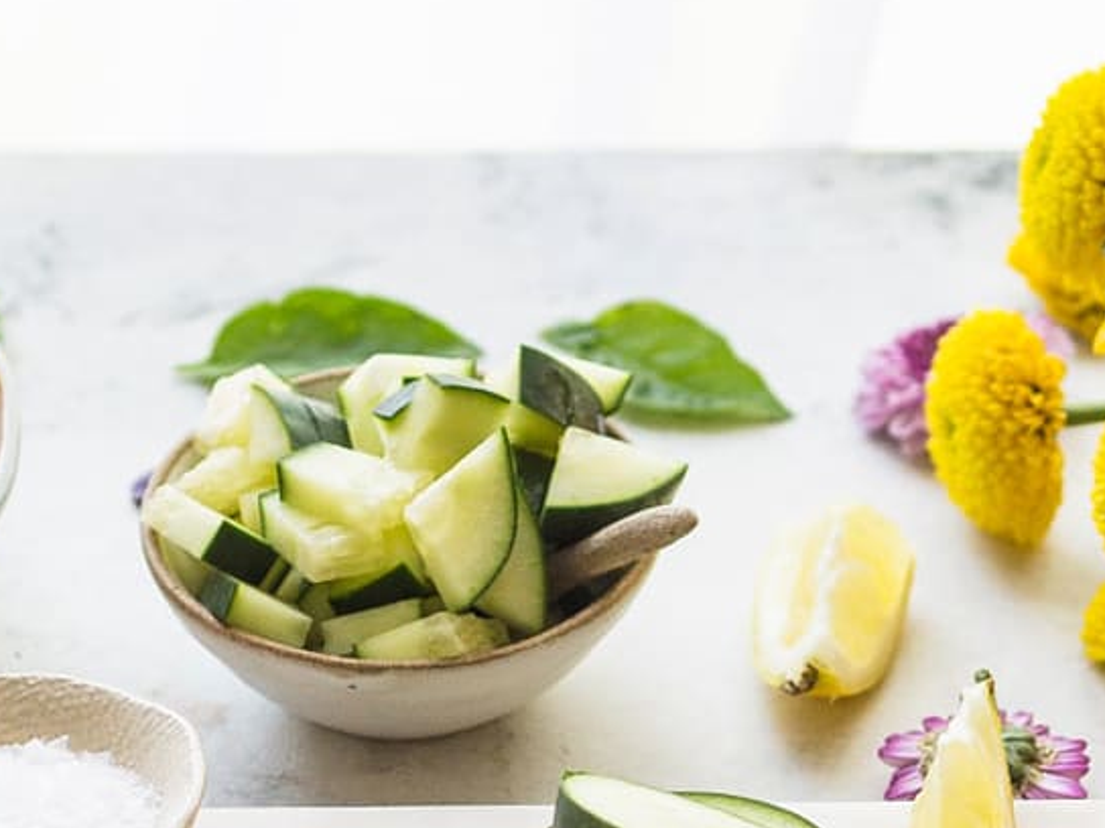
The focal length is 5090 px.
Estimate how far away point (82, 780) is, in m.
0.938
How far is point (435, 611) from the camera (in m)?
0.979
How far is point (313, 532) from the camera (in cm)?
98.1
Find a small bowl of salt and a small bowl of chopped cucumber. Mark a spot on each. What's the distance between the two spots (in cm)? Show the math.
Small bowl of salt: at (15, 802), depth ~ 92.9 cm
Small bowl of chopped cucumber: at (411, 534), depth ~ 97.7 cm
Gap across the image ~ 8.4 cm
Depth gap = 97.7 - 92.9 = 4.8 cm
Straight-line distance = sqrt(gap across the image**2 + depth gap**2) = sqrt(8.4**2 + 4.8**2) = 9.7 cm
